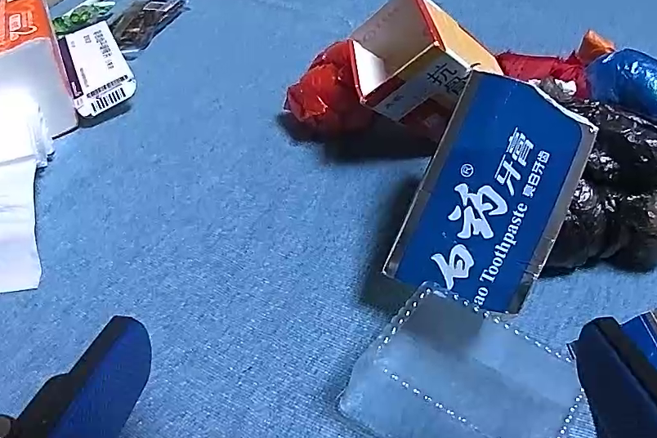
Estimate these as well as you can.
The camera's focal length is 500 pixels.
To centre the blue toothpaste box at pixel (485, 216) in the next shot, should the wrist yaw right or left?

right

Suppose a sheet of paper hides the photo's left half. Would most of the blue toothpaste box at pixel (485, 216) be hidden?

no

